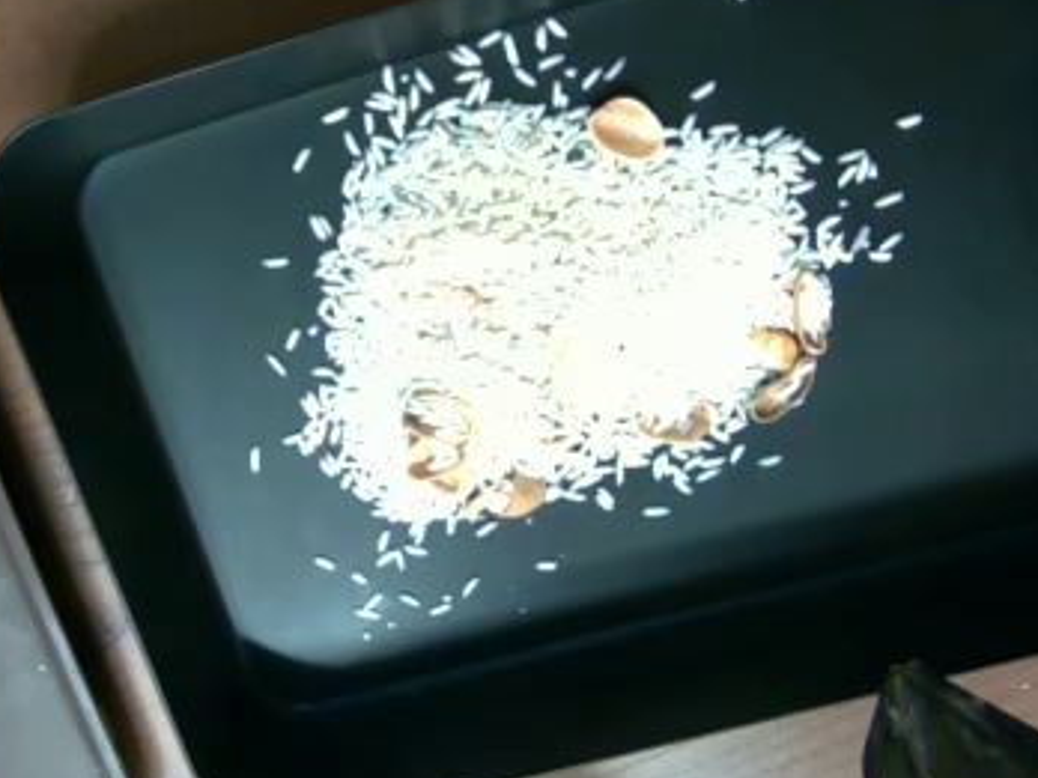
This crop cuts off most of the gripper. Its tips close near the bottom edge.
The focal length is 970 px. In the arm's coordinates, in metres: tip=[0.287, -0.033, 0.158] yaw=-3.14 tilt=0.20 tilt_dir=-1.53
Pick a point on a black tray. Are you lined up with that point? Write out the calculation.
Black tray: pixel (1027, 502)
Going straight down, the gripper lands at: (387, 385)
Error right in the image ≈ 0.174 m
Error up in the image ≈ -0.030 m
Image right, in the arm's axes = (cos(yaw), sin(yaw)) = (cos(-3.14), sin(-3.14)) = (-1.000, -0.002)
Image up, in the arm's axes = (-sin(yaw), cos(yaw)) = (0.002, -1.000)
Move = error right * image right + error up * image up = 0.174 * (-1.000, -0.002) + (-0.030) * (0.002, -1.000) = (-0.174, 0.030) m
Goal = tip + move = (0.287, -0.033) + (-0.174, 0.030) = (0.113, -0.003) m
Length of the move = sqrt((-0.174)^2 + 0.030^2) = 0.177 m
Lined up (within 0.02 m)? 0.177 >= 0.02, so no
